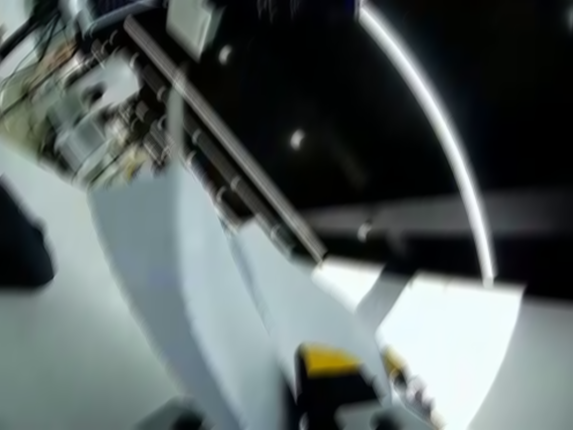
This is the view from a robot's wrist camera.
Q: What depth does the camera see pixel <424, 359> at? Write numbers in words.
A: Two hundred three centimetres
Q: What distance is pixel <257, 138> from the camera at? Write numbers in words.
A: Three hundred eighty-eight centimetres
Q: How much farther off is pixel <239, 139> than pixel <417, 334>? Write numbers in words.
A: One hundred eighty-six centimetres
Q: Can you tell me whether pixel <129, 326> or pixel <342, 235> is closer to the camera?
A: Pixel <129, 326>
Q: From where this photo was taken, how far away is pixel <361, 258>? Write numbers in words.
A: Four hundred twenty-seven centimetres
